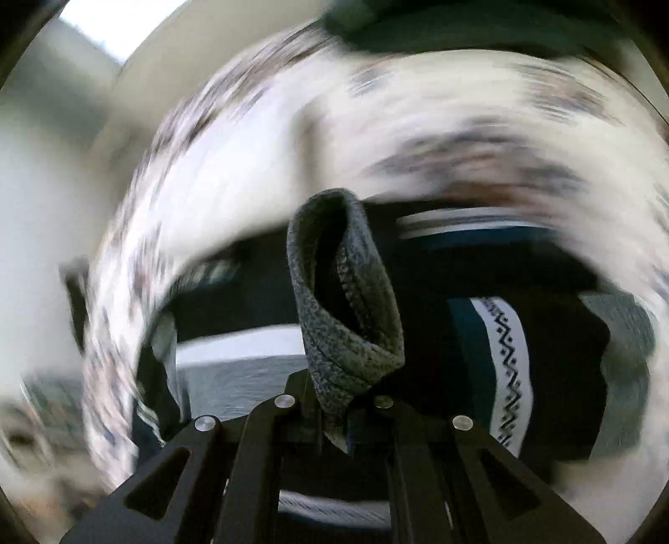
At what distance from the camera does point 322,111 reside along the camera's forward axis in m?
0.20

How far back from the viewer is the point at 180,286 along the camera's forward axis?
0.23 m

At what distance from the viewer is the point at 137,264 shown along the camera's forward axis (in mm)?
339

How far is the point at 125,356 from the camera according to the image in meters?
0.28

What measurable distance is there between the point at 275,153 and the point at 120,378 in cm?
38.1

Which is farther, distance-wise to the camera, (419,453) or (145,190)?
(145,190)

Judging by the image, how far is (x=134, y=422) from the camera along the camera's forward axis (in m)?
0.21

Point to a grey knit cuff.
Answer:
(343, 301)

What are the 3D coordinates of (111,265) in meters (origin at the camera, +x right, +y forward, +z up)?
(-0.503, 0.423, 0.042)

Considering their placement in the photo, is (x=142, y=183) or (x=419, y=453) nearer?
(x=419, y=453)

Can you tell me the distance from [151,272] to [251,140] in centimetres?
22.7

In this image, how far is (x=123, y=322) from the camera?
12.07 inches

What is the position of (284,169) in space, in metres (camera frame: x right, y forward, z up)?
(-0.042, 0.206, 0.100)

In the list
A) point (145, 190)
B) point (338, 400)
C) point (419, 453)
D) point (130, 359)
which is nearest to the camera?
point (419, 453)

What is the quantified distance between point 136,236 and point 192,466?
1.630ft

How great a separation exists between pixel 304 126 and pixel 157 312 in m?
0.25

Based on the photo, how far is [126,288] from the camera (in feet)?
1.10

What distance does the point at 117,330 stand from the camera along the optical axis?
31.1 cm
